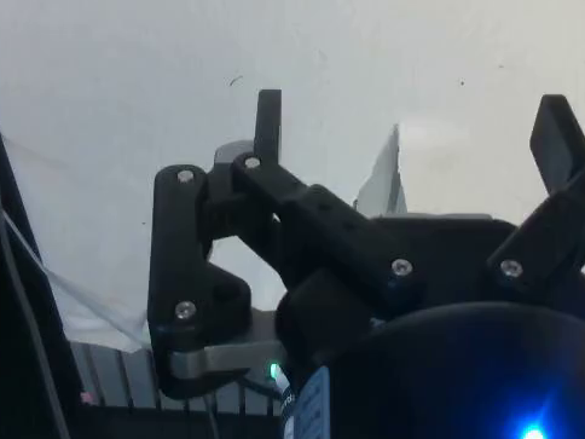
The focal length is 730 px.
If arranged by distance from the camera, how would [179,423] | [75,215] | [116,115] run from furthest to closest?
1. [179,423]
2. [75,215]
3. [116,115]

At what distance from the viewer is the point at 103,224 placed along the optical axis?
0.80 m

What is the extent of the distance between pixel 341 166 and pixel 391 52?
13.7 cm

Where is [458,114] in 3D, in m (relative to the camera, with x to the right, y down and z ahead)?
(0.150, -0.095, 0.660)

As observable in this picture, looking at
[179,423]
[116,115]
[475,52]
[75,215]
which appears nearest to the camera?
[475,52]

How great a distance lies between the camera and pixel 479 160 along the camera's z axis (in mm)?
698

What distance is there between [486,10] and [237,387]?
25.84 inches

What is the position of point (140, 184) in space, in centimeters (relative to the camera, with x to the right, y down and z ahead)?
(-15.5, -3.6, 75.4)

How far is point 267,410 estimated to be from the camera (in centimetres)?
108.4

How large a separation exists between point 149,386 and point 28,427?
0.21m

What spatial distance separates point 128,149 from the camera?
0.72 m

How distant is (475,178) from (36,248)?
0.49 m

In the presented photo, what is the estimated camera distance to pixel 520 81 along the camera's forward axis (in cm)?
63.1

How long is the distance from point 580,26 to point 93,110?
43.2 cm

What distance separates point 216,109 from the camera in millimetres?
677

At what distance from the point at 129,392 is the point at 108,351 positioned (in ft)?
0.35

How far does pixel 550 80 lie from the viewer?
628 millimetres

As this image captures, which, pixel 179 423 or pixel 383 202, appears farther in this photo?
pixel 179 423

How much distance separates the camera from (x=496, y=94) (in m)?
0.64

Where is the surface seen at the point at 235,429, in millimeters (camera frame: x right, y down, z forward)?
(-86, 315, 1115)

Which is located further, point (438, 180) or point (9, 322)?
point (9, 322)

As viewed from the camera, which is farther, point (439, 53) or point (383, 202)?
point (383, 202)

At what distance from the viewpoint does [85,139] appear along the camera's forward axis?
2.347 ft
